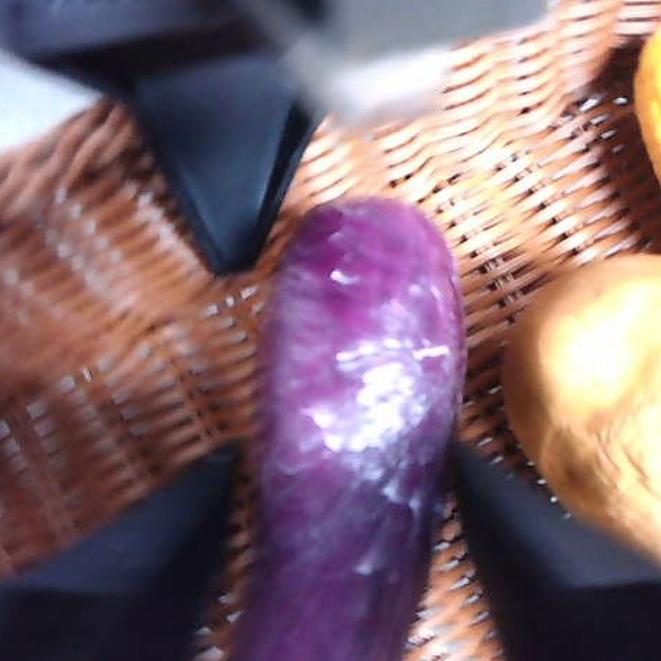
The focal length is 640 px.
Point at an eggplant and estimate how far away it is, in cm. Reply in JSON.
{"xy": [363, 350], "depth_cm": 9.1}
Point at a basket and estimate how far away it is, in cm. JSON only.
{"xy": [68, 353], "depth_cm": 19.0}
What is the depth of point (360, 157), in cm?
18.7
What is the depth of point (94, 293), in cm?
18.1
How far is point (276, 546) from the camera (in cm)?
8.8
